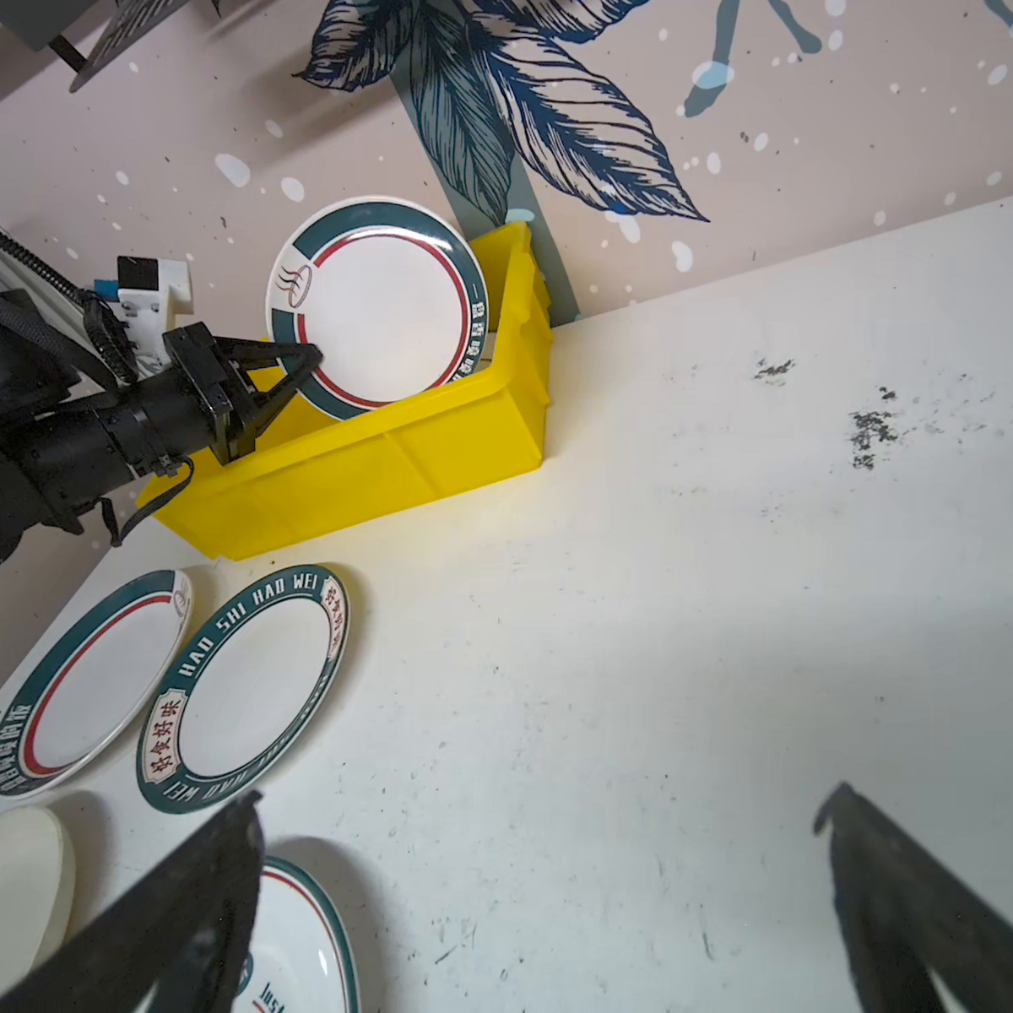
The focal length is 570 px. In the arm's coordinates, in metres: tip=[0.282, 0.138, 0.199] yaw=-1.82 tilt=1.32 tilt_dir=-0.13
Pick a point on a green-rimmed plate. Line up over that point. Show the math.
Green-rimmed plate: at (249, 677)
Spot straight below the gripper: (747, 1003)
Offset right in the image ≈ -0.322 m
Offset up in the image ≈ 0.198 m
Image right, in the arm's axes = (cos(yaw), sin(yaw)) = (cos(-1.82), sin(-1.82)) = (-0.247, -0.969)
Image up, in the arm's axes = (-sin(yaw), cos(yaw)) = (0.969, -0.247)
Move = offset right × image right + offset up × image up = -0.322 × (-0.247, -0.969) + 0.198 × (0.969, -0.247) = (0.271, 0.263) m
Goal = tip + move = (0.282, 0.138) + (0.271, 0.263) = (0.553, 0.401) m
Distance to move = √(0.271² + 0.263²) = 0.378 m
Lined up before moving (within 0.02 m)? 0.378 ≥ 0.02, so no
